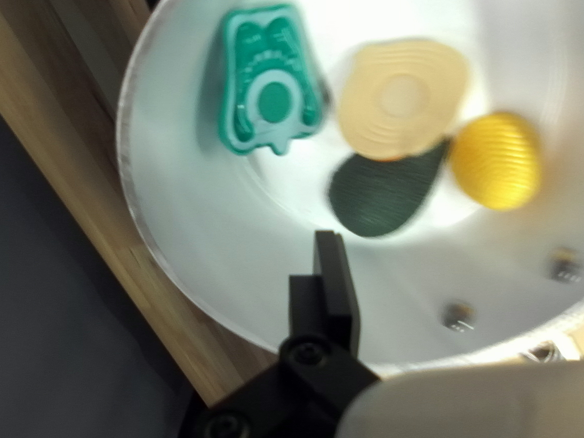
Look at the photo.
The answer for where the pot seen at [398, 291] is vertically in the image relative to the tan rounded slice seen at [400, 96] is down.
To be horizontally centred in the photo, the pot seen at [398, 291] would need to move left.
